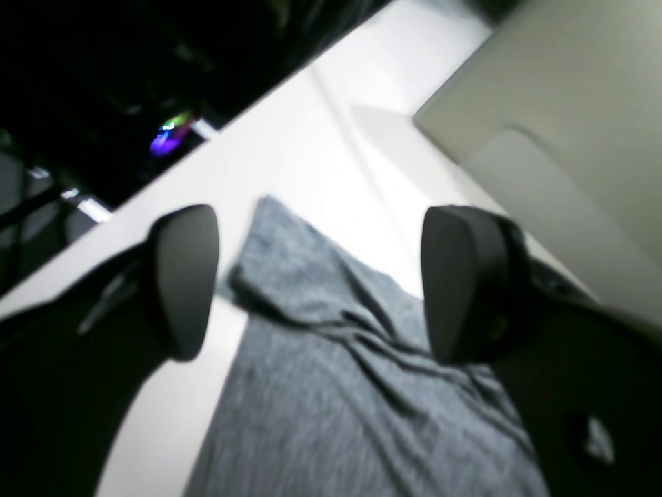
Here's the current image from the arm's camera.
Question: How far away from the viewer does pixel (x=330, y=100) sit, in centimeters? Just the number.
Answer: 50.2

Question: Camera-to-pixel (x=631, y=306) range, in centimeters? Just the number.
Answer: 64.1

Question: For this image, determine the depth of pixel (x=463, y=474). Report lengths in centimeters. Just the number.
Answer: 33.4

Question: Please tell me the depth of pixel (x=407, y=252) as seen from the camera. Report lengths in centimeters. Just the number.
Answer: 43.8

